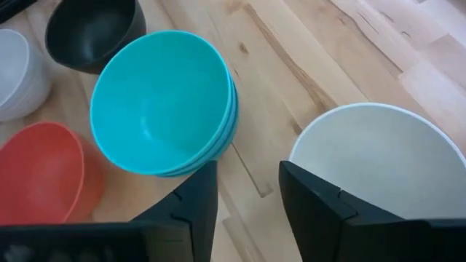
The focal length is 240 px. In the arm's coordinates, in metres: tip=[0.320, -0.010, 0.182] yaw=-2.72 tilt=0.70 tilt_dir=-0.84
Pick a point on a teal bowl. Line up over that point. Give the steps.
Teal bowl: at (162, 99)
Going straight down, the gripper lands at: (278, 190)
Gap right in the picture ≈ -0.138 m
Gap up in the picture ≈ 0.112 m
Picture right, in the arm's axes = (cos(yaw), sin(yaw)) = (cos(-2.72), sin(-2.72)) = (-0.912, -0.409)
Picture up, in the arm's axes = (-sin(yaw), cos(yaw)) = (0.409, -0.912)
Move = gap right × picture right + gap up × picture up = -0.138 × (-0.912, -0.409) + 0.112 × (0.409, -0.912) = (0.172, -0.046) m
New position = tip + move = (0.320, -0.010) + (0.172, -0.046) = (0.492, -0.056) m
Length of the move = √(0.172² + (-0.046)²) = 0.178 m
Already lined up (within 0.02 m)? 0.178 ≥ 0.02, so no
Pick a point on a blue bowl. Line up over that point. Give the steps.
Blue bowl: at (226, 143)
Going straight down, the gripper lands at: (278, 190)
Gap right in the picture ≈ -0.048 m
Gap up in the picture ≈ 0.046 m
Picture right, in the arm's axes = (cos(yaw), sin(yaw)) = (cos(-2.72), sin(-2.72)) = (-0.912, -0.409)
Picture up, in the arm's axes = (-sin(yaw), cos(yaw)) = (0.409, -0.912)
Move = gap right × picture right + gap up × picture up = -0.048 × (-0.912, -0.409) + 0.046 × (0.409, -0.912) = (0.063, -0.022) m
New position = tip + move = (0.320, -0.010) + (0.063, -0.022) = (0.383, -0.032) m
Length of the move = √(0.063² + (-0.022)²) = 0.067 m
Already lined up (within 0.02 m)? 0.067 ≥ 0.02, so no
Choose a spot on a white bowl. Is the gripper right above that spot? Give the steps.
White bowl: at (26, 80)
Going straight down, the gripper lands at: (278, 190)
Gap right in the picture ≈ -0.349 m
Gap up in the picture ≈ 0.153 m
Picture right, in the arm's axes = (cos(yaw), sin(yaw)) = (cos(-2.72), sin(-2.72)) = (-0.912, -0.409)
Picture up, in the arm's axes = (-sin(yaw), cos(yaw)) = (0.409, -0.912)
Move = gap right × picture right + gap up × picture up = -0.349 × (-0.912, -0.409) + 0.153 × (0.409, -0.912) = (0.381, 0.003) m
New position = tip + move = (0.320, -0.010) + (0.381, 0.003) = (0.701, -0.007) m
Length of the move = √(0.381² + 0.003²) = 0.381 m
Lined up (within 0.02 m)? 0.381 ≥ 0.02, so no
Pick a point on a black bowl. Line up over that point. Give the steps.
Black bowl: at (95, 25)
Going straight down, the gripper lands at: (278, 190)
Gap right in the picture ≈ -0.282 m
Gap up in the picture ≈ 0.263 m
Picture right, in the arm's axes = (cos(yaw), sin(yaw)) = (cos(-2.72), sin(-2.72)) = (-0.912, -0.409)
Picture up, in the arm's axes = (-sin(yaw), cos(yaw)) = (0.409, -0.912)
Move = gap right × picture right + gap up × picture up = -0.282 × (-0.912, -0.409) + 0.263 × (0.409, -0.912) = (0.365, -0.125) m
New position = tip + move = (0.320, -0.010) + (0.365, -0.125) = (0.685, -0.135) m
Length of the move = √(0.365² + (-0.125)²) = 0.386 m
Already lined up (within 0.02 m)? 0.386 ≥ 0.02, so no
